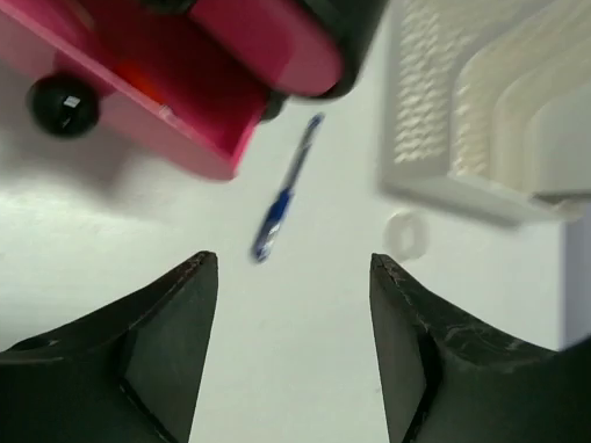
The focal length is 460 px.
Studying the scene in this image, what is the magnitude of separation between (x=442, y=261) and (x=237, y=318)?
0.30m

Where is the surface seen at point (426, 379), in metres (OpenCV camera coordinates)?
(0.022, 0.026, 0.074)

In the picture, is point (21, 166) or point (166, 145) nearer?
point (166, 145)

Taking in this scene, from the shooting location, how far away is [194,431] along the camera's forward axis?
34.5cm

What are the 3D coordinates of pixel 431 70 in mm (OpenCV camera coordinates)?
(140, -156, 460)

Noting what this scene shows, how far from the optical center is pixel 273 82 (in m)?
0.24

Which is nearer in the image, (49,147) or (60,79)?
(60,79)

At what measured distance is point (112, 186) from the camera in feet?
1.02

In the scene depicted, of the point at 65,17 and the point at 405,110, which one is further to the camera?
the point at 405,110

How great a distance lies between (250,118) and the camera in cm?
25.9

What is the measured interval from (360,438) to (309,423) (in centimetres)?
7.6

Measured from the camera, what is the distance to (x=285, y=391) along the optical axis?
1.314 feet

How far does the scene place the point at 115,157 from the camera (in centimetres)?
31.3

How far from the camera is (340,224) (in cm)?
45.1

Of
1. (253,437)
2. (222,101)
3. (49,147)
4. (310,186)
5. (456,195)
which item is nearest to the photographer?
(222,101)

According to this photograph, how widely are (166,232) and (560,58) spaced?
43.1 cm

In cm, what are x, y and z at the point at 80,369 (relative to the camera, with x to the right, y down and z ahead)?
(-3.0, 2.0, 6.4)

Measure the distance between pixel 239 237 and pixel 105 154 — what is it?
0.12 metres

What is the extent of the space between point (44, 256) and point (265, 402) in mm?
211

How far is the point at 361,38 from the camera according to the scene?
0.697 ft

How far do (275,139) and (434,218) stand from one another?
25.4cm

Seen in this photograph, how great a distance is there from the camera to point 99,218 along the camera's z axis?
306 millimetres

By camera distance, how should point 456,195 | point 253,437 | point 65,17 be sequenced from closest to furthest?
point 65,17
point 253,437
point 456,195
